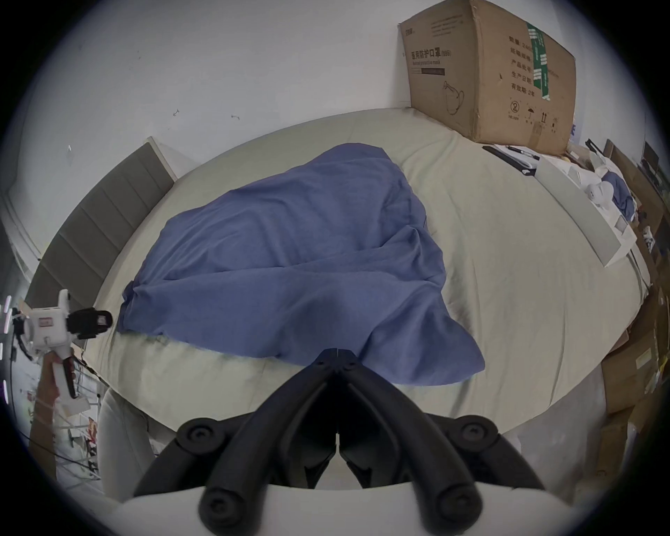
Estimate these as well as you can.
How much distance separates the camera from pixel (423, 225)?
A: 22.4 cm
B: 32.2 cm
Answer: A
How much distance separates the camera from pixel (408, 251)?
A: 32.8 cm
B: 19.9 cm
Answer: B
How much distance separates the camera from pixel (459, 414)?
A: 6.3 cm
B: 11.6 cm
Answer: B
How much distance separates the camera from pixel (479, 257)?
A: 9.1 cm
B: 1.9 cm
C: 4.1 cm
D: 19.9 cm
Answer: D
How much distance separates the camera from pixel (463, 183)?
A: 28.7 cm
B: 16.3 cm
Answer: A
How much distance separates the camera from pixel (489, 356)?
A: 19.5 cm
B: 13.7 cm
Answer: B
